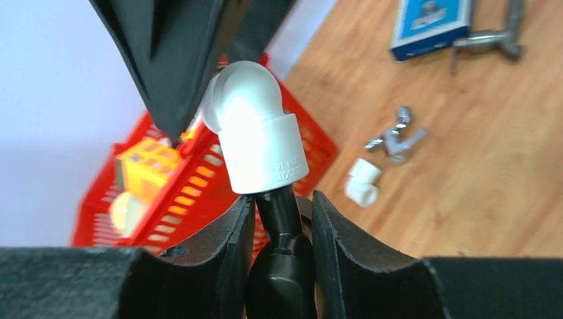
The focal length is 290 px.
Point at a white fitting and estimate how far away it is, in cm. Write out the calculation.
Position in the image: (243, 115)
Endpoints: (227, 66), (278, 187)
Apparent size = √((278 - 227)² + (187 - 66)²) = 131 px
Physical size ≈ 5.8 cm
Depth = focal length × physical size / apparent size = 290 × 5.8 / 131 = 12.8 cm
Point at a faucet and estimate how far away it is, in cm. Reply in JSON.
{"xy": [485, 40], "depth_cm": 37.4}
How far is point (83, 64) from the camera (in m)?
0.542
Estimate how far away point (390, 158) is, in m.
0.416
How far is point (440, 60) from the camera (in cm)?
43.6
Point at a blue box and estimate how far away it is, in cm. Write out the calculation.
Position in the image: (433, 23)
Endpoints: (394, 30), (469, 30)
Apparent size = 469 - 394 = 75 px
Physical size ≈ 11.8 cm
Depth = focal length × physical size / apparent size = 290 × 11.8 / 75 = 45.6 cm
